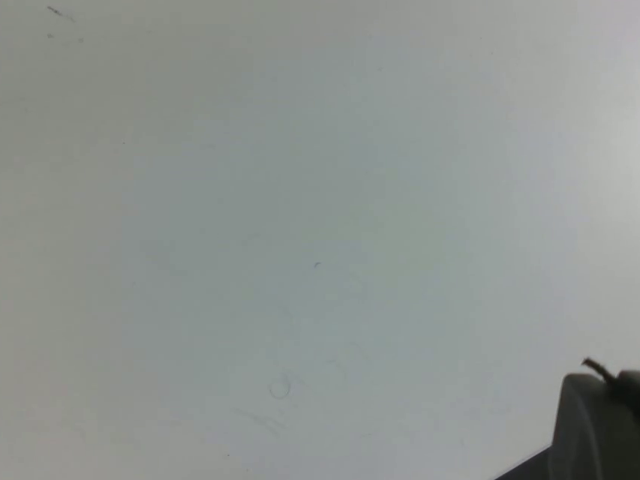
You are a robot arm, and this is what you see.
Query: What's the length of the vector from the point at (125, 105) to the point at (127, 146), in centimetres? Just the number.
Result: 2.1
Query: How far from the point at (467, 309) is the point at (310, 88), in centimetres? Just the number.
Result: 14.7
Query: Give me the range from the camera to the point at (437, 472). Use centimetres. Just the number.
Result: 35.2
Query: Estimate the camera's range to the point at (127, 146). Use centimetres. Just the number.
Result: 34.1
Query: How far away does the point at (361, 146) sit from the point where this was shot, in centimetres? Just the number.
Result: 36.9
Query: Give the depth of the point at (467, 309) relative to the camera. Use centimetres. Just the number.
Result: 36.9
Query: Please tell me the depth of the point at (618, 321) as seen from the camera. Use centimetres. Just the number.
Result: 38.8
